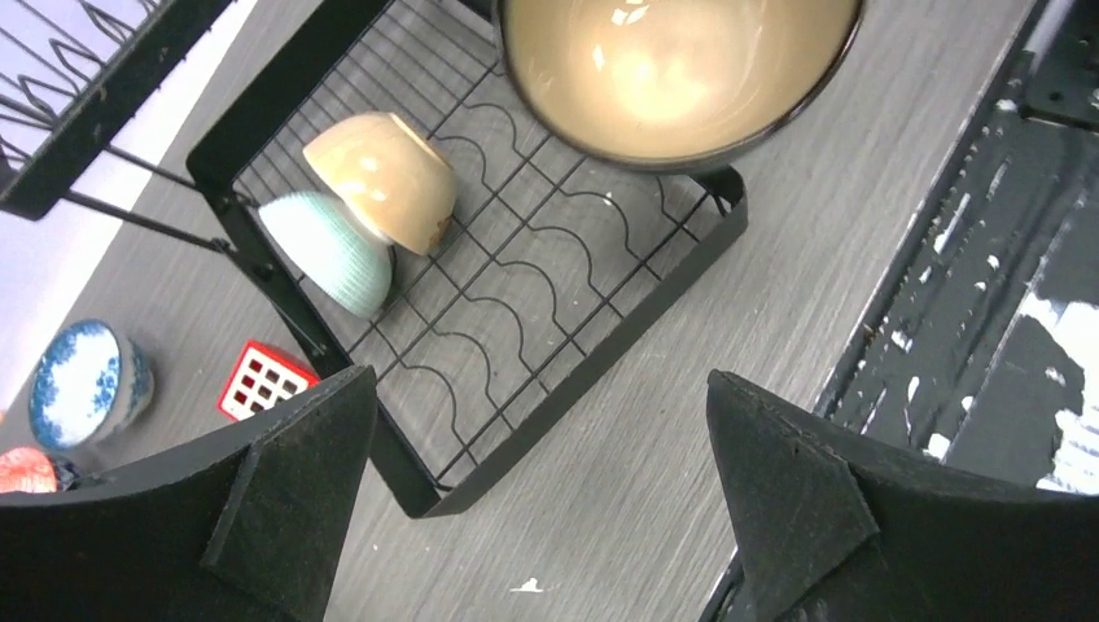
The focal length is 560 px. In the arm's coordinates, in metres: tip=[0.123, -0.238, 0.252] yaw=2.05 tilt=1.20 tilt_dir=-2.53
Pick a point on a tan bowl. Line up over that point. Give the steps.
Tan bowl: at (657, 80)
Spot straight below the gripper: (665, 446)
Offset right in the image ≈ 0.030 m
Offset up in the image ≈ 0.136 m
Image right, in the arm's axes = (cos(yaw), sin(yaw)) = (cos(2.05), sin(2.05)) = (-0.461, 0.887)
Image up, in the arm's axes = (-sin(yaw), cos(yaw)) = (-0.887, -0.461)
Move = offset right × image right + offset up × image up = 0.030 × (-0.461, 0.887) + 0.136 × (-0.887, -0.461) = (-0.134, -0.036) m
New position = tip + move = (0.123, -0.238) + (-0.134, -0.036) = (-0.011, -0.274) m
Length of the move = √((-0.134)² + (-0.036)²) = 0.139 m
Lined up to begin with (within 0.02 m)? 0.139 ≥ 0.02, so no
